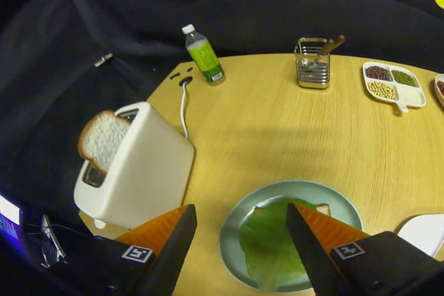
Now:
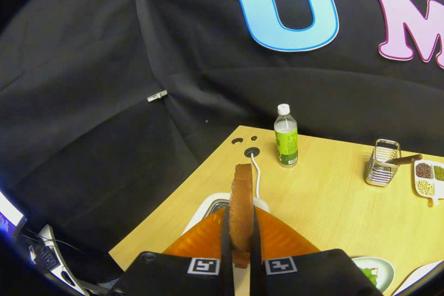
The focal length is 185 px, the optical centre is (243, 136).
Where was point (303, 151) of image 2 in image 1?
[232, 68]
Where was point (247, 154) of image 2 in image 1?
[181, 84]
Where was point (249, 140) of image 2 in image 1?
[185, 72]
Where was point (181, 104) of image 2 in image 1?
[126, 61]
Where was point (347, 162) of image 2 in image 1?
[278, 70]
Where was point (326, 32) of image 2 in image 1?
out of view
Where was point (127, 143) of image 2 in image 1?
[86, 110]
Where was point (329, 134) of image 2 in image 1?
[262, 52]
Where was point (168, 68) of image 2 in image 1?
[108, 34]
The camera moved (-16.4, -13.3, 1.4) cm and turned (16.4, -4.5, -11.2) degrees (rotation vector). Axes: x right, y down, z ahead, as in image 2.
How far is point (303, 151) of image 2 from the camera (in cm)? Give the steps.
Match in image 1: (232, 68)
Lens distortion: too large to triangulate
Depth ≈ 63.4 cm
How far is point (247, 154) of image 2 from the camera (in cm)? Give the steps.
Match in image 1: (181, 84)
Lens distortion: too large to triangulate
Depth ≈ 69.4 cm
